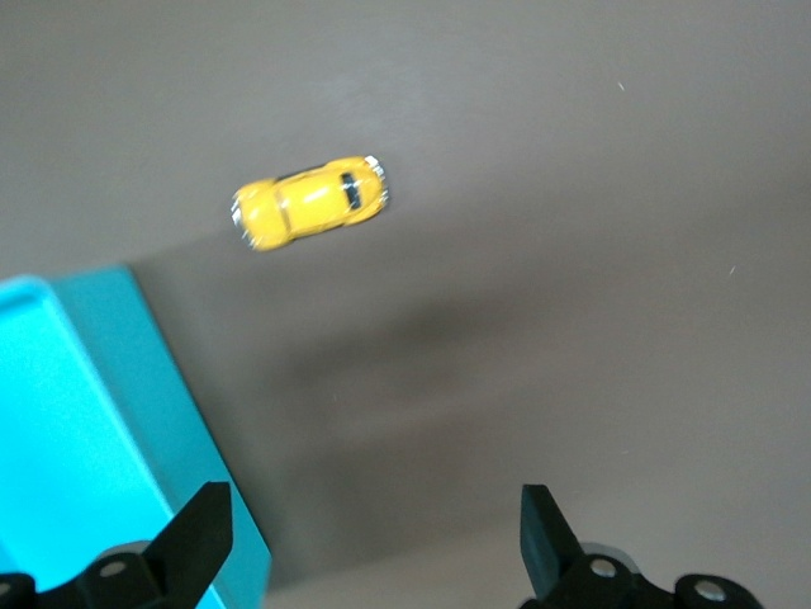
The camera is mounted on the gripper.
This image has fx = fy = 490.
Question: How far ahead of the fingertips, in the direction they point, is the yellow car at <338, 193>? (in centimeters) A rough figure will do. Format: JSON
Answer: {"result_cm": 19}

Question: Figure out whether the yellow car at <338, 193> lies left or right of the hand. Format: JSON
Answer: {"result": "left"}

